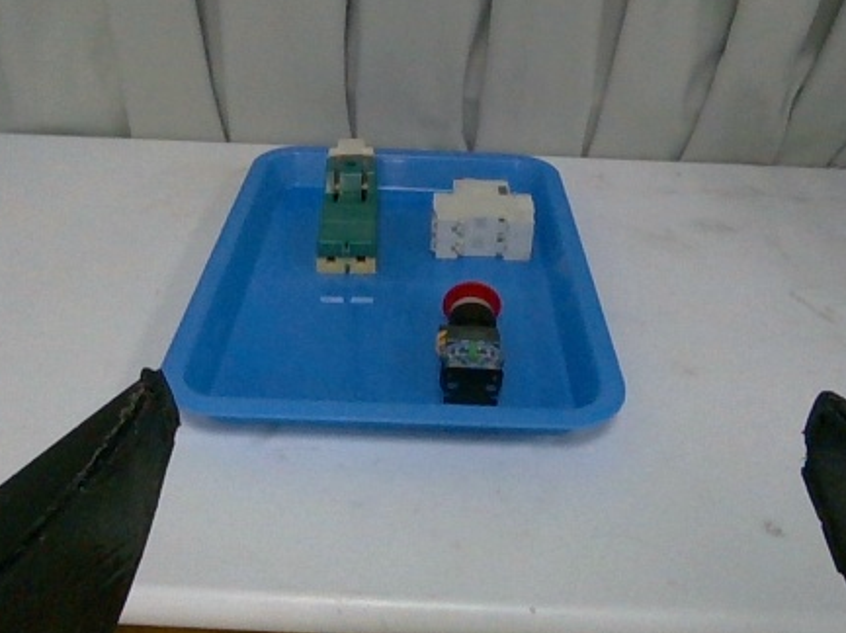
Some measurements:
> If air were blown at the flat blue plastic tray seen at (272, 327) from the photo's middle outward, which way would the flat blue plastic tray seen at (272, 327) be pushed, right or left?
left
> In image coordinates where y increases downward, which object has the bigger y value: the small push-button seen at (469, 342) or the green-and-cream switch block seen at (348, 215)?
the small push-button
